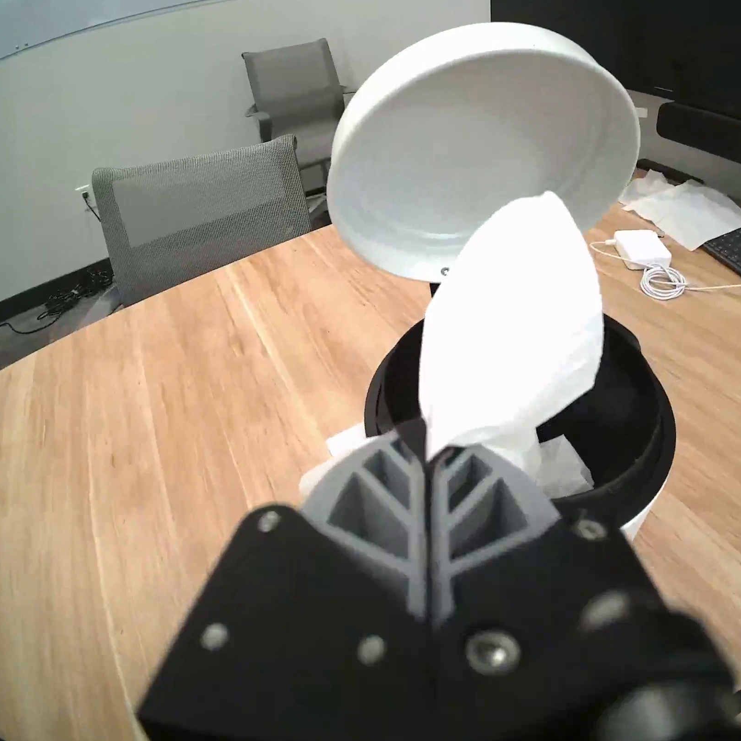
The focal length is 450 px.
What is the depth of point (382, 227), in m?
0.293
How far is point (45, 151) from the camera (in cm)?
183.0
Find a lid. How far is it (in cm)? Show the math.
Pixel: (480, 118)
Edges: (327, 196), (626, 91)
Size in the image = sqrt((626 - 327)^2 + (196 - 91)^2) = 317 px
True size: about 15.5 cm
Distance = focal length * true size / size in the image = 450 * 15.5 / 317 = 22.0 cm
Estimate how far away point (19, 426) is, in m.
0.541
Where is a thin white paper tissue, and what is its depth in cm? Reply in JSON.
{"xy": [512, 339], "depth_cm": 12.4}
